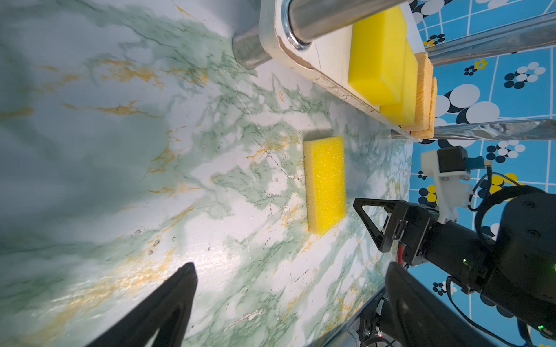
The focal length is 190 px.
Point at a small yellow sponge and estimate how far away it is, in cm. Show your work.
Location: (323, 152)
Edge pixels: (322, 139), (328, 231)
Span in the image = √((328 - 322)² + (231 - 139)²) = 92 px
True span ≈ 11.8 cm
Depth = focal length · true span / span in the image = 190 · 11.8 / 92 = 24.4 cm
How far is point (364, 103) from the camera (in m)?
0.217
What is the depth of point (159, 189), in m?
0.134
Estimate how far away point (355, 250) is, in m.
0.375
